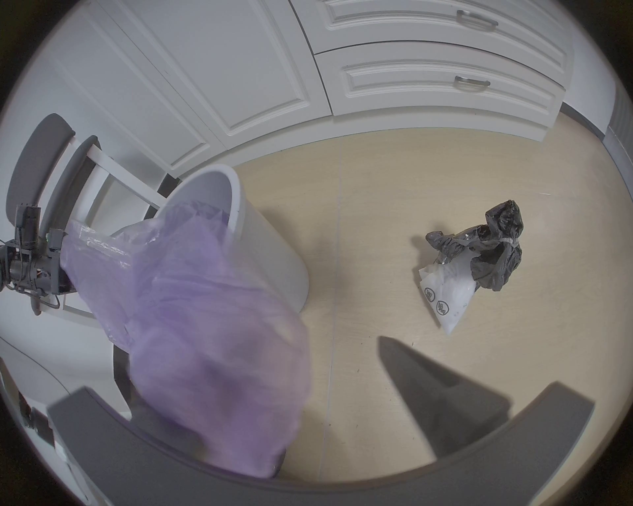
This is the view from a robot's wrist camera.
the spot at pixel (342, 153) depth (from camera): 18 in.
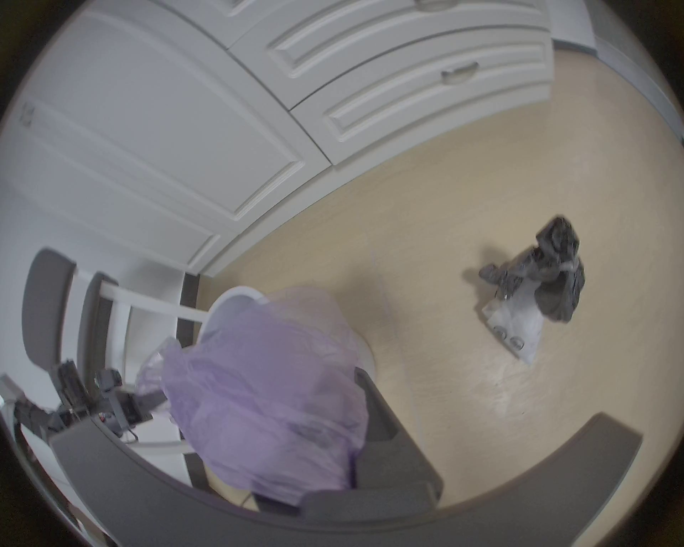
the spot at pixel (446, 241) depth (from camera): 13 in.
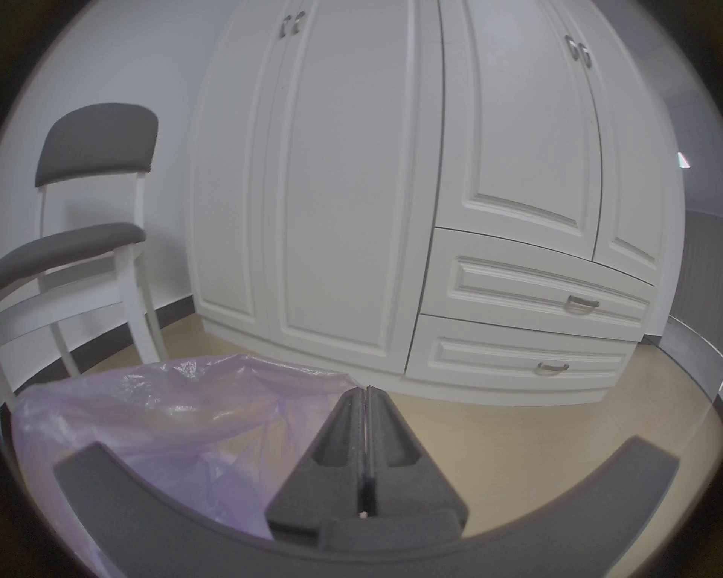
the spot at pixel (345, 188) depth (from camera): 15 in.
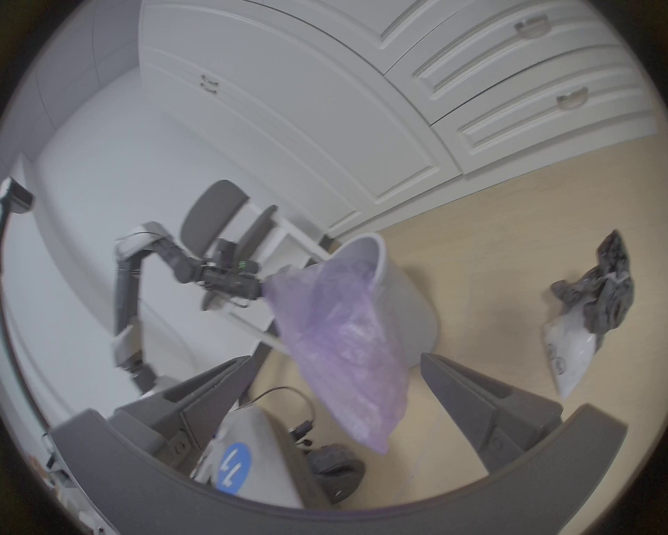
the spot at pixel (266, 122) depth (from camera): 23 in.
